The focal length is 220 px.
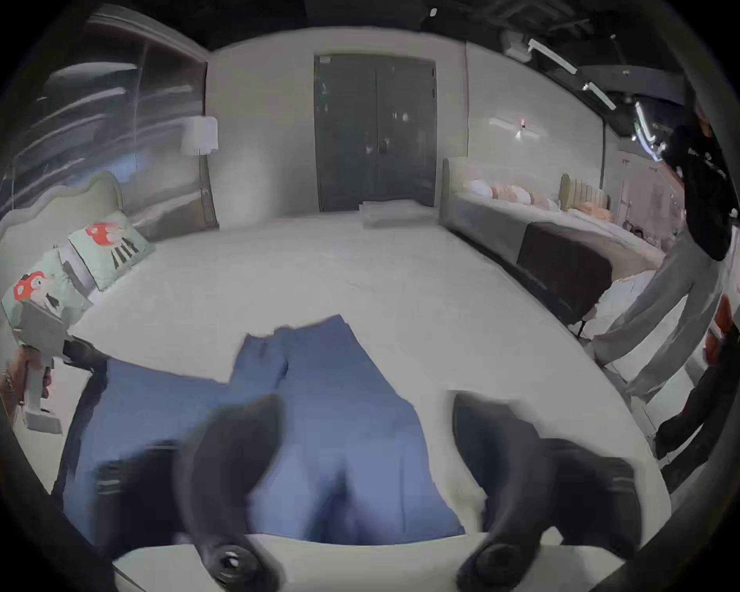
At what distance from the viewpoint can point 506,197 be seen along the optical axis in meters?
2.13

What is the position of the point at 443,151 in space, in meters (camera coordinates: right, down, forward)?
(0.936, -1.827, 2.347)

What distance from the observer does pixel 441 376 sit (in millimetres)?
260

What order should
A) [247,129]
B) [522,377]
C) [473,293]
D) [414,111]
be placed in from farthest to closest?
[414,111] > [247,129] > [473,293] > [522,377]

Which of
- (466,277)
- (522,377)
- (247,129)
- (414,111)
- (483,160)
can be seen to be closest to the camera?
(522,377)

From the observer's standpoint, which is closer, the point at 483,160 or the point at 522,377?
the point at 522,377

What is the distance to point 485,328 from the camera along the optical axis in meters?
0.34

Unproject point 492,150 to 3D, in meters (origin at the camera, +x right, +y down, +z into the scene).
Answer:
(1.700, -2.003, 2.351)

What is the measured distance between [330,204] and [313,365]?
260.9 centimetres

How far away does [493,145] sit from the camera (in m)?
2.31

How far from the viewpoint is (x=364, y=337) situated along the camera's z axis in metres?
0.32

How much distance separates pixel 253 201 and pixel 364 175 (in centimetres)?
135.8

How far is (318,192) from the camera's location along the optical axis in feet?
7.92

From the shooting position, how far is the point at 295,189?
2331 millimetres

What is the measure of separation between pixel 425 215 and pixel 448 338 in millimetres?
670

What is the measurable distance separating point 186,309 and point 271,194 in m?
2.41

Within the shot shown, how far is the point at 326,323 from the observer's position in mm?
338

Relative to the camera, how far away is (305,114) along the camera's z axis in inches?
74.37

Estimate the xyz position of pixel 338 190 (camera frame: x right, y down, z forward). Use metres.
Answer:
(-0.374, -1.255, 2.452)

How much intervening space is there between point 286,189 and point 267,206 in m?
0.31

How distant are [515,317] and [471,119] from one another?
310.0 centimetres

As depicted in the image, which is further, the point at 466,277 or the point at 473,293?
the point at 466,277

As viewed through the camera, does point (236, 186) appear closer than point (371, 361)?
No
